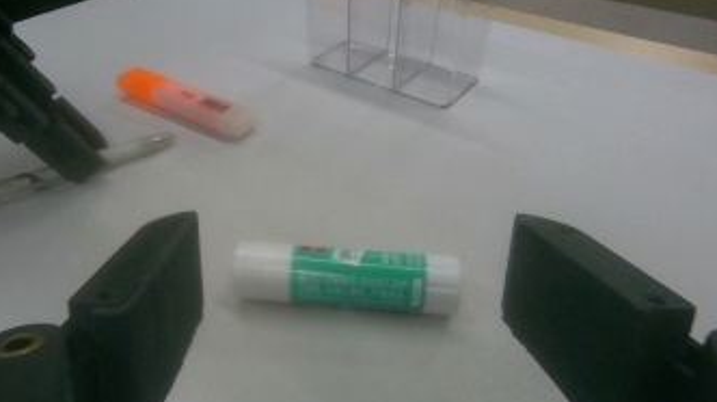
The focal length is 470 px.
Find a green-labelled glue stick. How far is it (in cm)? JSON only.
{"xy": [346, 275], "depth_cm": 19.5}
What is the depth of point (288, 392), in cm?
18.2
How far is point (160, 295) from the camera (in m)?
0.076
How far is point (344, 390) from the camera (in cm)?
18.2
